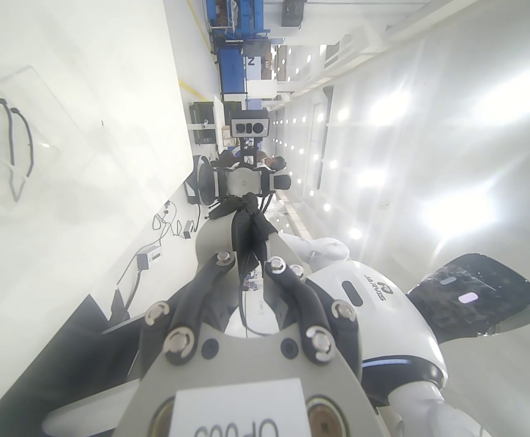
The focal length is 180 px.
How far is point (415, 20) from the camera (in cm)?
337.6
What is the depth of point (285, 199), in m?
6.84
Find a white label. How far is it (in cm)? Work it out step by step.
Pixel: (269, 409)
Edges: (174, 407), (305, 407)
Size in pixels = 305 − 174 = 131 px
Real size ≈ 3.2 cm
Distance = focal length × real size / size in pixels = 180 × 3.2 / 131 = 4.4 cm
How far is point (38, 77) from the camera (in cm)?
21.6
